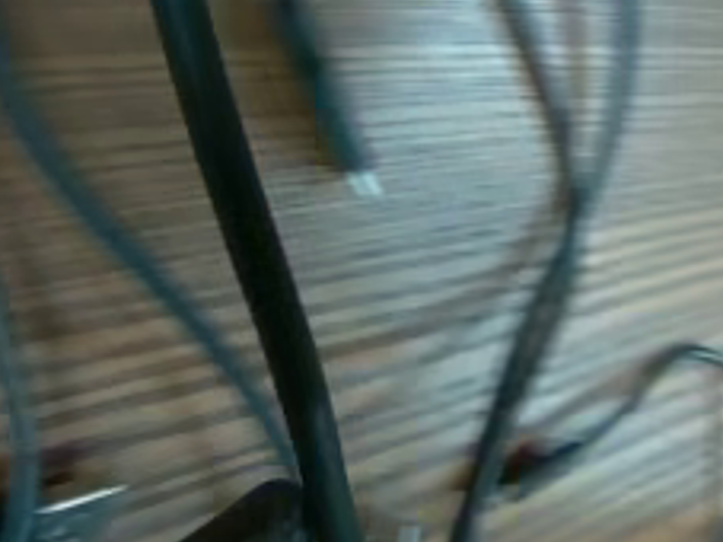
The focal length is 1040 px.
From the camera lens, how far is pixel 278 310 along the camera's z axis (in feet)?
0.68

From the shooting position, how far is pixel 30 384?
0.19 metres

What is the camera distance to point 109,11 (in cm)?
17.7

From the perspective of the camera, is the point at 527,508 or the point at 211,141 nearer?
the point at 211,141

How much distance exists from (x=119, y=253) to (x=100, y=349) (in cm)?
1.7

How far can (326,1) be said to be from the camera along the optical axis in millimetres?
197

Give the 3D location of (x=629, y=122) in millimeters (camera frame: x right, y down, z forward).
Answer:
(67, -37, 252)

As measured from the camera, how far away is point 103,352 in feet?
0.63

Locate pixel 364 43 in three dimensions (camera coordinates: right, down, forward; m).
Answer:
(0.001, -0.044, 0.204)

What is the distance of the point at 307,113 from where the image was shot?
0.660ft

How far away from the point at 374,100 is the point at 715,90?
0.367 ft

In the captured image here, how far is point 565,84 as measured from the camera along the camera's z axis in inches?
9.33

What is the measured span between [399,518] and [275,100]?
0.10 m

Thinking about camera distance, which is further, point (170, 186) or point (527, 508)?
point (527, 508)

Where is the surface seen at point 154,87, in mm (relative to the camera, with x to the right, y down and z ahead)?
(-33, -31, 184)

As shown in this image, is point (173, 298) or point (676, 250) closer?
point (173, 298)

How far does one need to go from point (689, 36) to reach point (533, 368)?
9.5 centimetres

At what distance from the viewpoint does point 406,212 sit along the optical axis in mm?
220

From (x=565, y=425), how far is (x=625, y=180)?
2.55 inches

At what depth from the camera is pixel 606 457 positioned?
0.28 m

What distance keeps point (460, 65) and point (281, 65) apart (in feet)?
0.14
